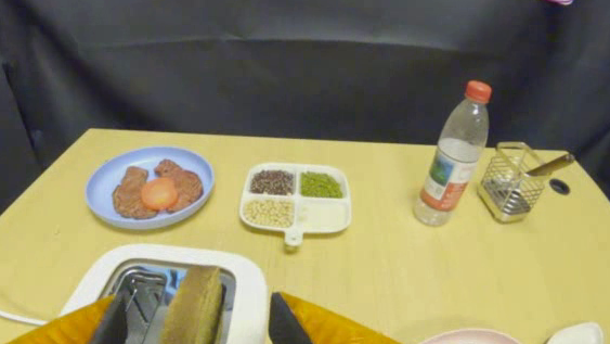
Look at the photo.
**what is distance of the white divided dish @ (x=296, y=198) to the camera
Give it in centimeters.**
I'd say 52 centimeters.

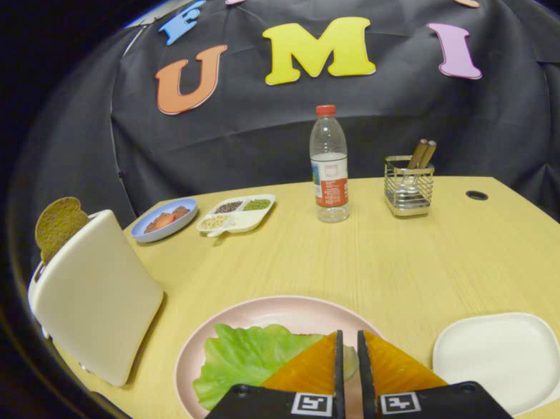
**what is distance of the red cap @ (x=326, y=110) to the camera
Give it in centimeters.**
I'd say 34 centimeters.

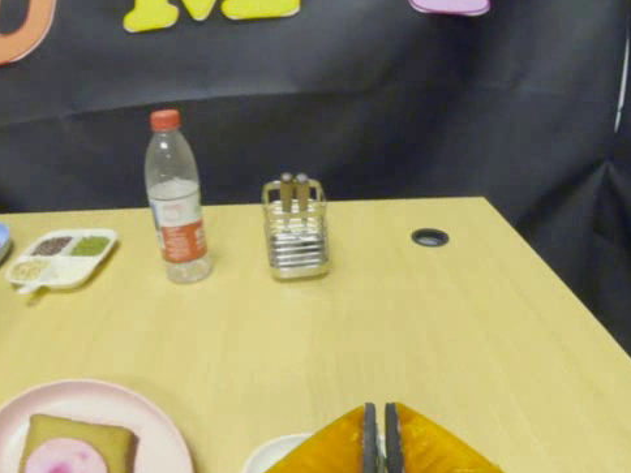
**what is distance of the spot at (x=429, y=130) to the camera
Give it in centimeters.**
I'd say 84 centimeters.

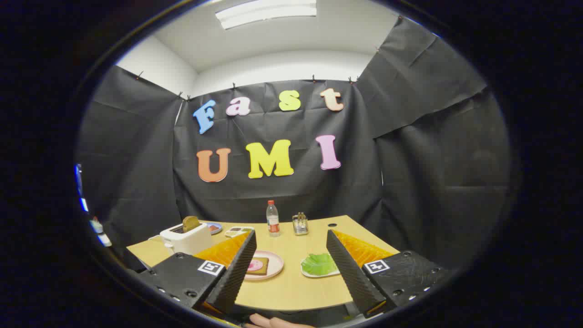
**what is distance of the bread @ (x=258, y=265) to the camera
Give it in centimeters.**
I'd say 37 centimeters.

